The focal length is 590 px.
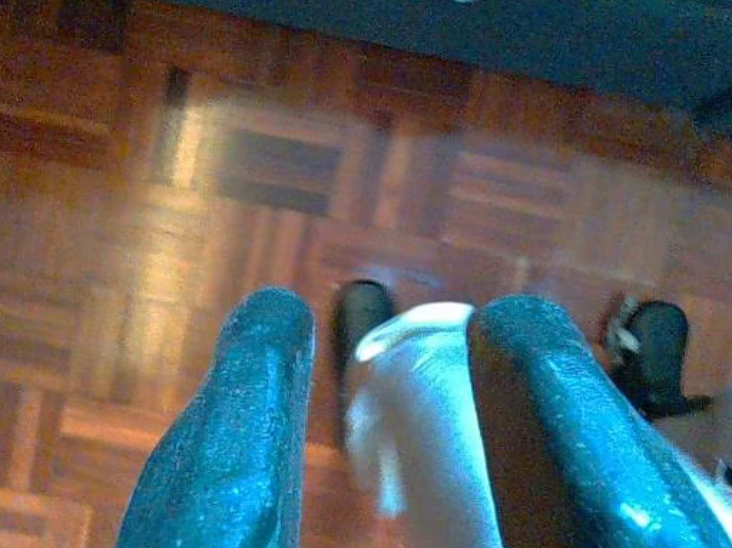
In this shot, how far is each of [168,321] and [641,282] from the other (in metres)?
0.550

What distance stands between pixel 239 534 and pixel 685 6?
494 mm

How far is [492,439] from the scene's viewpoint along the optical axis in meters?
0.091

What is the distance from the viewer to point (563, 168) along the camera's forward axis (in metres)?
0.661

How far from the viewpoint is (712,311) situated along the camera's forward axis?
0.676 metres

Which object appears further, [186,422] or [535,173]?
[535,173]

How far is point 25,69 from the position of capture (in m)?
0.644

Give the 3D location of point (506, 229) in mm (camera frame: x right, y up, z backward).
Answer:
(159, 50, -665)

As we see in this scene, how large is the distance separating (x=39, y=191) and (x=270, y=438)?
27.76 inches

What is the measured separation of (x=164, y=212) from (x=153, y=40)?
0.192 metres

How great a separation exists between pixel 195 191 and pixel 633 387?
1.804 ft

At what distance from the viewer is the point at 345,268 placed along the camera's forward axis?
2.180 ft

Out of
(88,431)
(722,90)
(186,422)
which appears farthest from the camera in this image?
(88,431)

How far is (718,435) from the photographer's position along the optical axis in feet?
1.533

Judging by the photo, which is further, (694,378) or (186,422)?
(694,378)

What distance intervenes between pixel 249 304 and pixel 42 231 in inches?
26.29

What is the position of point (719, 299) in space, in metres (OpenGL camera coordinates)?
(0.409, -0.030, -0.676)

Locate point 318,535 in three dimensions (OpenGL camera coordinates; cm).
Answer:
(-5.9, -31.9, -68.7)

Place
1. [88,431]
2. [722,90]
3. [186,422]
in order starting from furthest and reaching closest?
[88,431] → [722,90] → [186,422]

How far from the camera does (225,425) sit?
62 millimetres

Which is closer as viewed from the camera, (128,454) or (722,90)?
(722,90)

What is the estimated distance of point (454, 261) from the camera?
0.667 m

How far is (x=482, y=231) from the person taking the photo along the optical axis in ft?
2.180
